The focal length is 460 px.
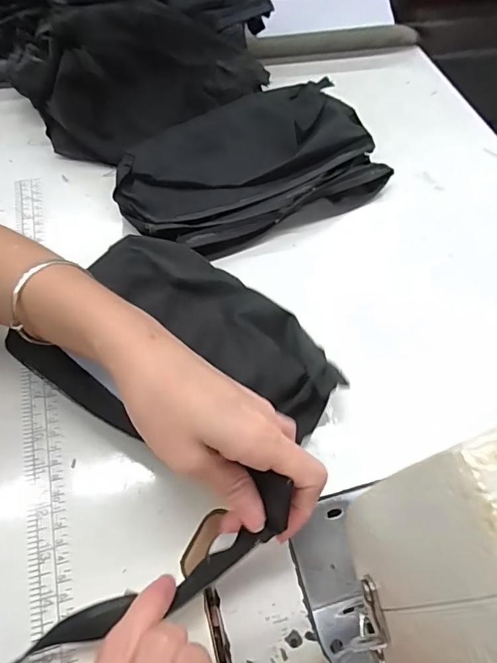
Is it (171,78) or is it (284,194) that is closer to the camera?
(284,194)

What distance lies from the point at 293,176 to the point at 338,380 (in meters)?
0.225

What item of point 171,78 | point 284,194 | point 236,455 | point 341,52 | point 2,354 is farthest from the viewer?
point 341,52

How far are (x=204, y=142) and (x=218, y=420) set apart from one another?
0.323 metres

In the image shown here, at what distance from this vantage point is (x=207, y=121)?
1.542 ft

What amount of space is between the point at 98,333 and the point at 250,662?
0.194 m

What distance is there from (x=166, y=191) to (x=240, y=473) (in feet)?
0.883

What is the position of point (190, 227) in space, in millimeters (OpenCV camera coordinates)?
(-49, -89, 392)

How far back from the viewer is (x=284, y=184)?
0.432 metres

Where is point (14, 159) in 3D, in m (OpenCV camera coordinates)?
(-0.235, -0.173, 0.465)

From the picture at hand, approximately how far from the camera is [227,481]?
23.9cm

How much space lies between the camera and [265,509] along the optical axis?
0.241m

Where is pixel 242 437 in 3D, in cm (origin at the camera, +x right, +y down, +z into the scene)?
(-0.3, 5.2, 22.5)

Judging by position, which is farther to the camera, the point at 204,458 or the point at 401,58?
the point at 401,58

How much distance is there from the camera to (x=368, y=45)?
602 millimetres

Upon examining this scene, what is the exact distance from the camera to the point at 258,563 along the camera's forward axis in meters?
0.274

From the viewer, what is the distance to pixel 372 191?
449 millimetres

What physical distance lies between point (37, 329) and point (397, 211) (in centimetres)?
35.5

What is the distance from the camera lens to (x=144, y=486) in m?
0.297

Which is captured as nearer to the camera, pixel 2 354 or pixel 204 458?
pixel 204 458

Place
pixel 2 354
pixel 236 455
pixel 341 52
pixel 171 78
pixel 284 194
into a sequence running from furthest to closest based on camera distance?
pixel 341 52 → pixel 171 78 → pixel 284 194 → pixel 2 354 → pixel 236 455

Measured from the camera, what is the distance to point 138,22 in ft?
1.476

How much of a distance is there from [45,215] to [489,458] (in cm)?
43.7
